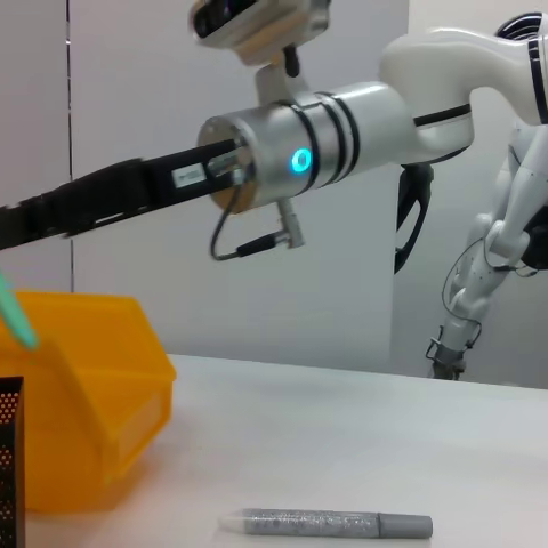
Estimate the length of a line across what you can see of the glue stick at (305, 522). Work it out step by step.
Physical size ≈ 13.1 cm
Endpoints: (220, 520), (432, 527)
Size in the image = √((432 - 220)² + (527 - 520)²) = 212 px
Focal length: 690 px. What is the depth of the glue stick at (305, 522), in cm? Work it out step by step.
Distance = focal length × physical size / size in the image = 690 × 13.1 / 212 = 42.6 cm
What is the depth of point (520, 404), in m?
0.686
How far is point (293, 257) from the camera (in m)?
0.838
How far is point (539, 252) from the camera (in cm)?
184.9
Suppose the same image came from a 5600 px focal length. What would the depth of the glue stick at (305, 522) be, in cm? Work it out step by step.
Distance = focal length × physical size / size in the image = 5600 × 13.1 / 212 = 346.0 cm
